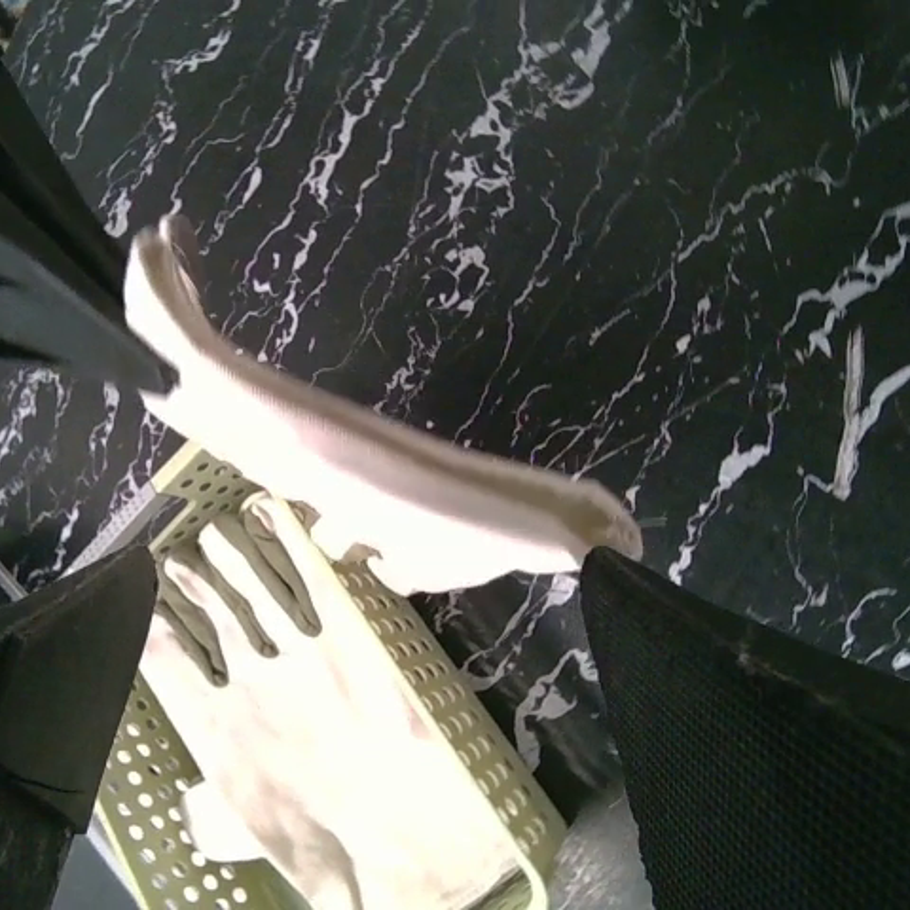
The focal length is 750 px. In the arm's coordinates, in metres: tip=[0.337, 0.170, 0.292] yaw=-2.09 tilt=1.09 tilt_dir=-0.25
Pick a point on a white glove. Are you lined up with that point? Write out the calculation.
White glove: pixel (440, 516)
Spot straight below the gripper: (400, 563)
Error right in the picture ~ 0.013 m
Error up in the picture ~ 0.008 m
Picture right, in the arm's axes = (cos(yaw), sin(yaw)) = (cos(-2.09), sin(-2.09)) = (-0.496, -0.868)
Picture up, in the arm's axes = (-sin(yaw), cos(yaw)) = (0.868, -0.496)
Move = error right * picture right + error up * picture up = 0.013 * (-0.496, -0.868) + 0.008 * (0.868, -0.496) = (0.000, -0.015) m
Goal = tip + move = (0.337, 0.170) + (0.000, -0.015) = (0.337, 0.155) m
Distance to move = sqrt(0.000**2 + (-0.015)**2) = 0.015 m
Lined up (within 0.02 m)? 0.015 < 0.02, so yes
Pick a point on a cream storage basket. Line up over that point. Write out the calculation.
Cream storage basket: pixel (148, 772)
Spot straight below the gripper: (400, 563)
Error right in the picture ~ -0.277 m
Error up in the picture ~ -0.120 m
Picture right, in the arm's axes = (cos(yaw), sin(yaw)) = (cos(-2.09), sin(-2.09)) = (-0.496, -0.868)
Picture up, in the arm's axes = (-sin(yaw), cos(yaw)) = (0.868, -0.496)
Move = error right * picture right + error up * picture up = -0.277 * (-0.496, -0.868) + (-0.120) * (0.868, -0.496) = (0.033, 0.300) m
Goal = tip + move = (0.337, 0.170) + (0.033, 0.300) = (0.370, 0.470) m
Distance to move = sqrt(0.033**2 + 0.300**2) = 0.302 m
Lined up before the move (within 0.02 m)? 0.302 >= 0.02, so no
